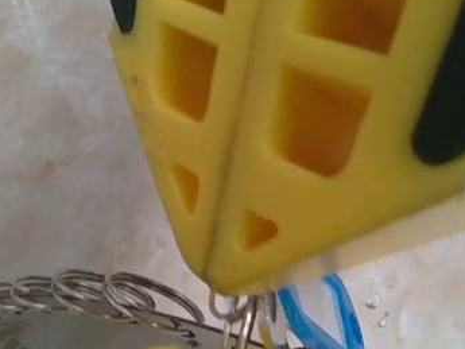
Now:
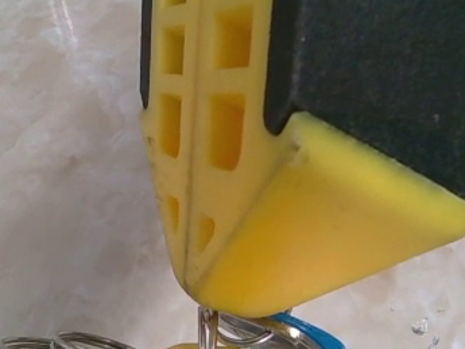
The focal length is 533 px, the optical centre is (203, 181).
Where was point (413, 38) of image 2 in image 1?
moved
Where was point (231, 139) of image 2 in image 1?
moved
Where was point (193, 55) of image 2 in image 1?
moved
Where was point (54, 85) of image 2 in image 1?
[24, 89]
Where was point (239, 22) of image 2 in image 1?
moved
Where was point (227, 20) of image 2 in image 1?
moved
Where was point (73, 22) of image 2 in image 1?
[37, 22]
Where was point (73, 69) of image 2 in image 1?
[41, 72]
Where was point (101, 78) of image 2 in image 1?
[70, 80]
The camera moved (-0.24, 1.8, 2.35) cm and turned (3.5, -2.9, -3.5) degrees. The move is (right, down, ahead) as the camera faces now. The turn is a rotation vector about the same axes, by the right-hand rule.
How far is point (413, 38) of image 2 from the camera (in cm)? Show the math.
Match in image 1: it moved, so can't triangulate
Estimated depth ~ 6.0 cm
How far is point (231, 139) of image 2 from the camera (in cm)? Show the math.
Match in image 1: it moved, so can't triangulate
Estimated depth ~ 7.5 cm
